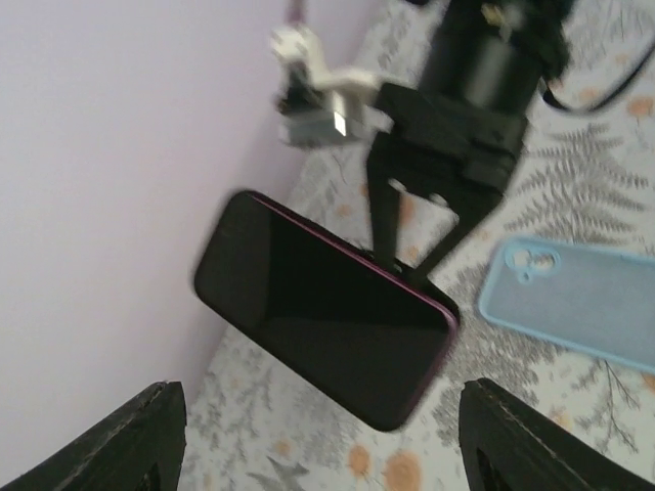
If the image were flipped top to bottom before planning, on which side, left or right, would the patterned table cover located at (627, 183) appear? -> Right
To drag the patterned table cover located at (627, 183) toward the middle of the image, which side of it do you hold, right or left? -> Left
